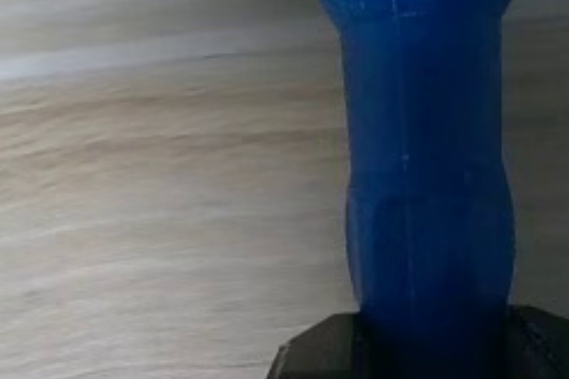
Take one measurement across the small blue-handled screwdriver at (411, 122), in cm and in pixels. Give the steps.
Actual span ≈ 1.6 cm
Opposite edges: (347, 122), (500, 122)
Span in pixels = 500 − 347 = 153 px
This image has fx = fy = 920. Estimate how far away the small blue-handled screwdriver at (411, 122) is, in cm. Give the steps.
Depth = focal length × actual span ÷ span in pixels = 920 × 1.6 ÷ 153 = 9.6 cm
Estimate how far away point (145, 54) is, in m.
0.122
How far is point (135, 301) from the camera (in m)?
0.123
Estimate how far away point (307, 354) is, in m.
0.083
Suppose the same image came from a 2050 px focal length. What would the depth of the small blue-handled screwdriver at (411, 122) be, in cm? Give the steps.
Depth = focal length × actual span ÷ span in pixels = 2050 × 1.6 ÷ 153 = 21.4 cm
